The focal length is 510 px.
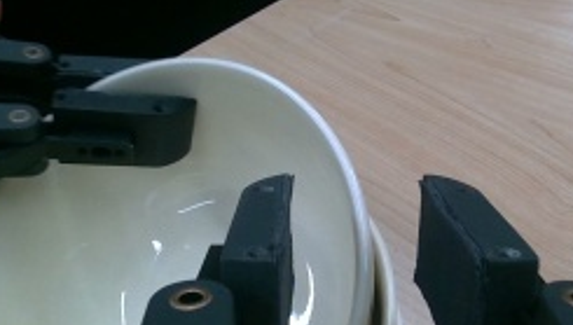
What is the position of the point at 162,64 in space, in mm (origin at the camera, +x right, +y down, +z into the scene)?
(-37, -30, 158)

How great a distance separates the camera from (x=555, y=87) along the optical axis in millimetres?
315

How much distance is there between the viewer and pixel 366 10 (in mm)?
444

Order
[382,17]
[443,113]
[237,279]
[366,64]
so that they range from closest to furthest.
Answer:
[237,279] < [443,113] < [366,64] < [382,17]

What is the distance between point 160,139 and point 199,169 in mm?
16

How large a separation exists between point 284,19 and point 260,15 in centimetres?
3.0

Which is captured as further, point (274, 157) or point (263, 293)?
point (274, 157)

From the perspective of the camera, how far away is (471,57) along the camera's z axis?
0.36m

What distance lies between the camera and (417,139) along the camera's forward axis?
0.31 m

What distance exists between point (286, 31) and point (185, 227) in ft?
1.03

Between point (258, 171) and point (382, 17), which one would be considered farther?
point (382, 17)

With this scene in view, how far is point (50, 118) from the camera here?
0.15m

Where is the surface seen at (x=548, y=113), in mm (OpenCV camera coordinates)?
(159, -30, 300)

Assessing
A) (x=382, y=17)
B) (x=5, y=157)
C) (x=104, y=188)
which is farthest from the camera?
(x=382, y=17)

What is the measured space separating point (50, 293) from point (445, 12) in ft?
1.21

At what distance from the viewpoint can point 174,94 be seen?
0.531 feet

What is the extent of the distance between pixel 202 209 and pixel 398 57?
0.26 metres

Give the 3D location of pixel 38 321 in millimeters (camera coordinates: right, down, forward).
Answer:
(-64, 41, 132)

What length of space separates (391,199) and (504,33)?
182 mm

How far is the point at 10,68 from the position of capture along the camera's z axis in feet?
0.50

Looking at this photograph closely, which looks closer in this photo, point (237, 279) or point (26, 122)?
point (237, 279)

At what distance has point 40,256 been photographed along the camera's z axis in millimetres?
141

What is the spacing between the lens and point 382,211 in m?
0.27
